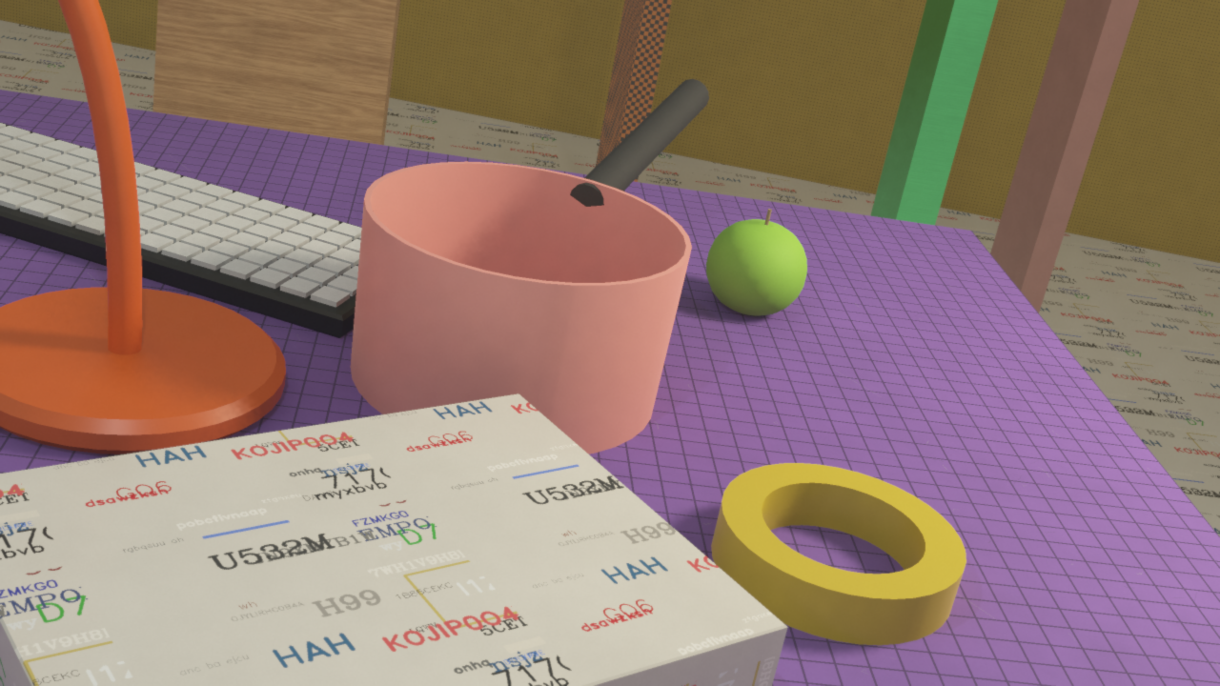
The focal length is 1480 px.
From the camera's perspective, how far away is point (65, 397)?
26.32 inches

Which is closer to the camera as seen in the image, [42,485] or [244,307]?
[42,485]

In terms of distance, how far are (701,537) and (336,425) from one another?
7.06 inches

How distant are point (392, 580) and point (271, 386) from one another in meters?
0.215

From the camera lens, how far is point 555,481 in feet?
2.022

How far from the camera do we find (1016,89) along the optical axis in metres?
3.711

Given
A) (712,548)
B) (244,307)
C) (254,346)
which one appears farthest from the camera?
(244,307)

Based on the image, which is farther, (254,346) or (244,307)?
(244,307)

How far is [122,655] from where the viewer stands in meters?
0.470

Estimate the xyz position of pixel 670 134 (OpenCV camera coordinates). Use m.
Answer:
(0.037, -0.129, 0.914)

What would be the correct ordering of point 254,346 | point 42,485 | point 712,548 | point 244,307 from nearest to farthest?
1. point 42,485
2. point 712,548
3. point 254,346
4. point 244,307

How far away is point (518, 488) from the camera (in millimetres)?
606

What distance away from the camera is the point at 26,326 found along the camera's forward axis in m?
0.724

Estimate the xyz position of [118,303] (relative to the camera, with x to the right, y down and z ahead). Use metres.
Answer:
(-0.234, -0.019, 0.703)

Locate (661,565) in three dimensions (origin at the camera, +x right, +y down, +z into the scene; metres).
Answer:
(0.020, 0.086, 0.572)

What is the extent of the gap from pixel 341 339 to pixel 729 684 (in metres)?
0.354

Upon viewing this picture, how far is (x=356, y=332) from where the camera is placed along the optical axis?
2.491ft

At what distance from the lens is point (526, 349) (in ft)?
2.300

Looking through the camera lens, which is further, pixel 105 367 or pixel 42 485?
pixel 105 367

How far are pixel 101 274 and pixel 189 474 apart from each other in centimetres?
30.4

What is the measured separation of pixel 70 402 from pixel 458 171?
25.6cm

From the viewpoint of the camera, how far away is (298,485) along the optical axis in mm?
579

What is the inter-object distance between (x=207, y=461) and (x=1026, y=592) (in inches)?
14.94
